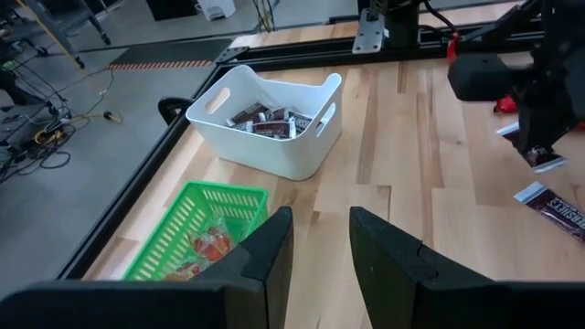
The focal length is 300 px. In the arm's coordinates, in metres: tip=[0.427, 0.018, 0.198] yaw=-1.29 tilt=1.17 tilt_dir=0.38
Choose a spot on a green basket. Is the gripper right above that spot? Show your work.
Green basket: at (207, 200)
Going straight down, the gripper lands: below the image
Offset right in the image ~ -0.156 m
Offset up in the image ~ 0.168 m
Image right, in the arm's axes = (cos(yaw), sin(yaw)) = (cos(-1.29), sin(-1.29)) = (0.277, -0.961)
Image up, in the arm's axes = (-sin(yaw), cos(yaw)) = (0.961, 0.277)
Move = offset right * image right + offset up * image up = -0.156 * (0.277, -0.961) + 0.168 * (0.961, 0.277) = (0.118, 0.196) m
Goal = tip + move = (0.427, 0.018) + (0.118, 0.196) = (0.545, 0.214) m
Distance to move = sqrt(0.118**2 + 0.196**2) = 0.229 m
Lined up (within 0.02 m)? 0.229 >= 0.02, so no
